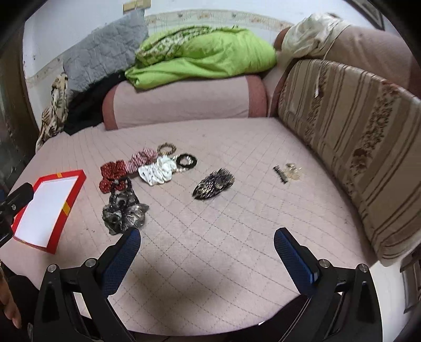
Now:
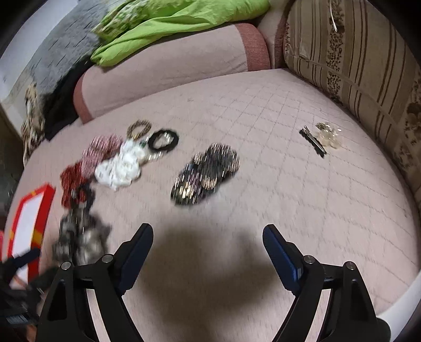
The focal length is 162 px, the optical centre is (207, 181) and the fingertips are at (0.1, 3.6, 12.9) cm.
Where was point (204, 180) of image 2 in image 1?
[217, 185]
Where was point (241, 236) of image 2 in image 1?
[232, 217]
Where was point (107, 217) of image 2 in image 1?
[144, 201]
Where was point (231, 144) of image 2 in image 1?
[230, 170]
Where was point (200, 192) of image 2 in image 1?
[212, 192]
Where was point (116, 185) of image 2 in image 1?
[154, 182]
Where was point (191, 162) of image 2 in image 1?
[210, 176]
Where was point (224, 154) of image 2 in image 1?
[227, 174]
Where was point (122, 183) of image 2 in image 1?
[158, 182]
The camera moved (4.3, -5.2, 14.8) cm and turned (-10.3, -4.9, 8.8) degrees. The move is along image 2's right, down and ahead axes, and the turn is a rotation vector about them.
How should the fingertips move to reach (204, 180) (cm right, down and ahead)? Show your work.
In image 1: (217, 185)
Lens distortion: small
With the camera's turn undone = (217, 185) rotated by (10.3, 4.9, -8.8) degrees = (229, 153)
Disparity in y = 153 - 180 = -27 px
Pixels from centre = 153 - 181 = -28 px
Depth = (focal length × move down - pixels from centre × move ahead) / disparity = (162 × (-5.2) - (-28) × 14.8) / (-27) = (-842.4 - (-414.4)) / (-27) = -428 / (-27) = 15.9 cm
Right of the camera = (x - centre x) × depth / focal length = (204 - 207) × 15.9 / 162 = -0.3 cm
Down from the camera = (y - centre y) × depth / focal length = (180 - 181) × 15.9 / 162 = -0.1 cm
From the fingertips = (right, down, depth) - fingertips = (-0.3, -0.1, 15.9) - (0.1, 3.6, 12.9) = (-0.4, -3.7, 3.0) cm
Is that point where the fingertips would close? no
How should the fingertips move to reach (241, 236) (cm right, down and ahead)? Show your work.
In image 1: (232, 217)
Lens distortion: small
With the camera's turn undone = (232, 217) rotated by (10.3, 4.9, -8.8) degrees = (249, 183)
Disparity in y = 183 - 236 = -53 px
Pixels from centre = 183 - 181 = 2 px
Depth = (focal length × move down - pixels from centre × move ahead) / disparity = (162 × (-5.2) - 2 × 14.8) / (-53) = (-842.4 - 29.6) / (-53) = -872 / (-53) = 16.5 cm
Right of the camera ≈ 3.7 cm
Down from the camera ≈ 5.9 cm
From the fingertips = (right, down, depth) - fingertips = (3.7, 5.9, 16.5) - (0.1, 3.6, 12.9) = (3.6, 2.3, 3.6) cm
Is that point where the fingertips would close? no
